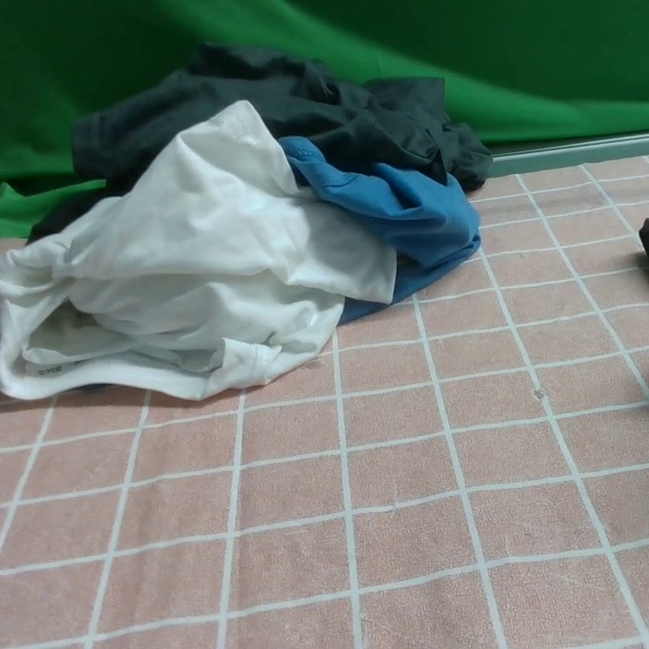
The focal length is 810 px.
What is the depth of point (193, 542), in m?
0.33
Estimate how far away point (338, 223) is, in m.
0.44
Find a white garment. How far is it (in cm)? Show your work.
Pixel: (174, 300)
Endpoints: (25, 398), (315, 198)
Apparent size = sqrt((315 - 25)^2 + (398 - 198)^2) = 352 px
Real size ≈ 18.0 cm
Distance from the camera = focal length * real size / apparent size = 810 * 18.0 / 352 = 41.4 cm
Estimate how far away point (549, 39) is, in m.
0.61
